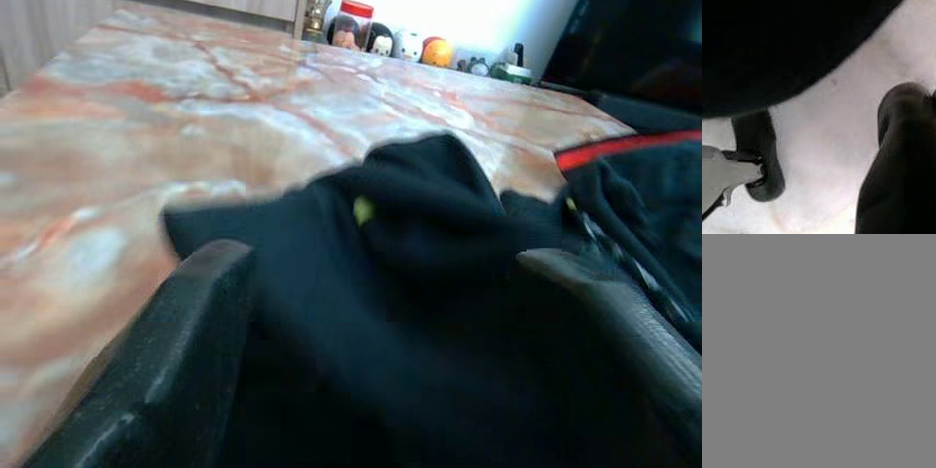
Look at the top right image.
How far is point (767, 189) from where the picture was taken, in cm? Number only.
62.4

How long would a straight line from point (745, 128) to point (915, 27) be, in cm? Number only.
32.9

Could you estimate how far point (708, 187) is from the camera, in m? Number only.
0.444

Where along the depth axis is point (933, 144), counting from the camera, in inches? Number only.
2.6

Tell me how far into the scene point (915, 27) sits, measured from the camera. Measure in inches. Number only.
21.2

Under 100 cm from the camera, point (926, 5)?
Yes

